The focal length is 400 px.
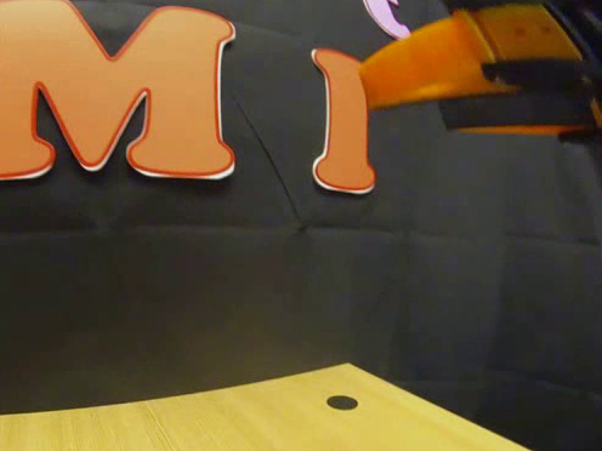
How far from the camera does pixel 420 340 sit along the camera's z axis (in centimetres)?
92.0

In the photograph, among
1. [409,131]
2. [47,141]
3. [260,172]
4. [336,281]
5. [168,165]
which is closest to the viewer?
[47,141]

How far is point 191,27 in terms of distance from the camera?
51.4 centimetres

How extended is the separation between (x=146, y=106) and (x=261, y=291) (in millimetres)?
373

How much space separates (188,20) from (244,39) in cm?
10.7

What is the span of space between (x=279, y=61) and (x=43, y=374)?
695mm

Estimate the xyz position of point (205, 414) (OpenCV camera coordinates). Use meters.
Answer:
(-0.131, 0.329, 0.520)

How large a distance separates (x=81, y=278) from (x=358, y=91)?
64.7 centimetres

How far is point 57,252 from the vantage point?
428 millimetres

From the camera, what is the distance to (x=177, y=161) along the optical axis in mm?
515

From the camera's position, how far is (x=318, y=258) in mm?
706

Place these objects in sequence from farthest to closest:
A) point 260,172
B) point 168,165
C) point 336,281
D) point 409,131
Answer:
1. point 409,131
2. point 336,281
3. point 260,172
4. point 168,165

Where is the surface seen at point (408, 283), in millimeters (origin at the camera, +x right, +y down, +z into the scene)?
(253, 132, 872)

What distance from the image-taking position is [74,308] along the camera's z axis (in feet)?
1.463

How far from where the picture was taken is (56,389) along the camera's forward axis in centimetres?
43.1

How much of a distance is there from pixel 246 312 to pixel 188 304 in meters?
0.107

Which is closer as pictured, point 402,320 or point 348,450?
point 348,450

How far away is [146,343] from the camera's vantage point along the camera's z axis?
0.516m

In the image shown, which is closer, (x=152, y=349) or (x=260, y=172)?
(x=152, y=349)

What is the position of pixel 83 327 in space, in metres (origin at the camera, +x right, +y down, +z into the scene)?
(-0.297, 0.158, 0.455)

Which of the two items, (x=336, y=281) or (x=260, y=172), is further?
(x=336, y=281)

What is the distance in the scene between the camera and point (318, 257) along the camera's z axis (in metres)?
0.706

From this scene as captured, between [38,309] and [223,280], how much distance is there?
0.282 metres
